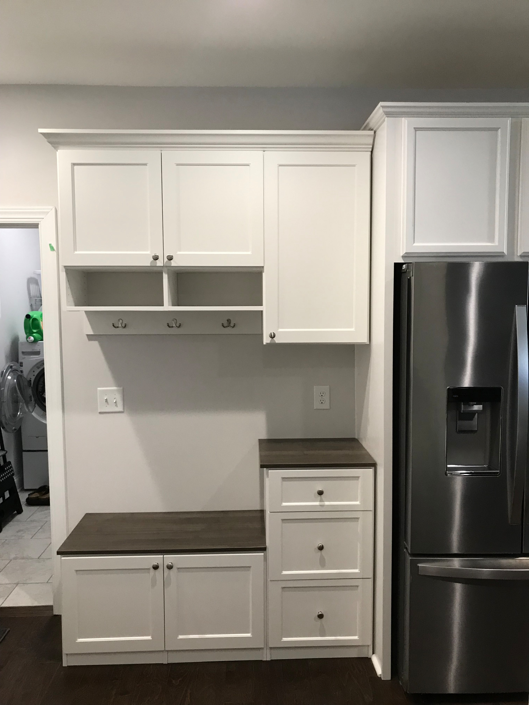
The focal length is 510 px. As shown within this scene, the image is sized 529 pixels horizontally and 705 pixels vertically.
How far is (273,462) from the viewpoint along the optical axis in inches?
89.0

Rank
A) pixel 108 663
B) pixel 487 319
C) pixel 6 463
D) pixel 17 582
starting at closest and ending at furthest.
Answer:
pixel 487 319 → pixel 108 663 → pixel 17 582 → pixel 6 463

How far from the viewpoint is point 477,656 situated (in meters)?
2.05

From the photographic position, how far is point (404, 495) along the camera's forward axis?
2.08 meters

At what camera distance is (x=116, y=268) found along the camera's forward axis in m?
2.30

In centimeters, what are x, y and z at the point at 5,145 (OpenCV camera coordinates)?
(-129, -103, 254)

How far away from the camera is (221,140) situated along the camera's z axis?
2.22 m

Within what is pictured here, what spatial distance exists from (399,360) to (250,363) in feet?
2.75

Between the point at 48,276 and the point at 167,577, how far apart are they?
1.57m

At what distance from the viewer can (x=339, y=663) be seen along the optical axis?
229 centimetres

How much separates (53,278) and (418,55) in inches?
79.8

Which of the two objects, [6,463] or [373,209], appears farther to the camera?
[6,463]

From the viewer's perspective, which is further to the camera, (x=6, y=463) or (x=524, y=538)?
(x=6, y=463)

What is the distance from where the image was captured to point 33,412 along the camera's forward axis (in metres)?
4.64

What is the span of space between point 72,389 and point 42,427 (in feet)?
7.61

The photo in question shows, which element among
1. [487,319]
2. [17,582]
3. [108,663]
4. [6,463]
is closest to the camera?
[487,319]

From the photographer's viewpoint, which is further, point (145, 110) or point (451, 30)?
point (145, 110)

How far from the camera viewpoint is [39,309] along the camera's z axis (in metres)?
5.16

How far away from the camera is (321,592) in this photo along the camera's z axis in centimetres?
229

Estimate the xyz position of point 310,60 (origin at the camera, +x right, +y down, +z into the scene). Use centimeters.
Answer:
(21, -133, 232)

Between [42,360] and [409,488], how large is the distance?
3900mm

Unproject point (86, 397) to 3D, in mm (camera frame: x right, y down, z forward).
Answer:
(-924, 233, 2639)

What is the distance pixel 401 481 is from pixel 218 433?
99 cm
